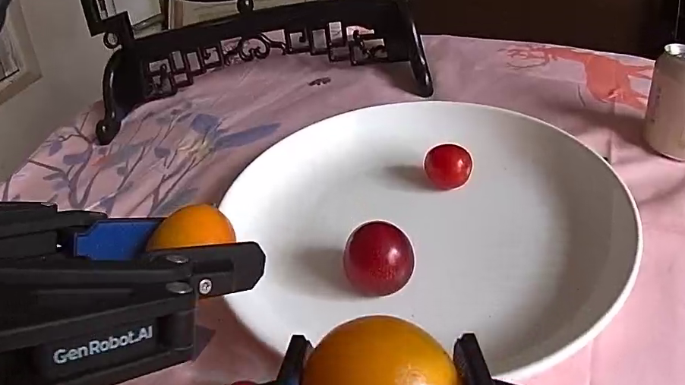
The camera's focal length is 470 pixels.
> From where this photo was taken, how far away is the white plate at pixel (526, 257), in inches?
Approx. 10.7 in.
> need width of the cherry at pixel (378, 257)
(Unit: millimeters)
Approx. 37 mm.
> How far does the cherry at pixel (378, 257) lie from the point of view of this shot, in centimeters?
Approx. 23.9 cm.
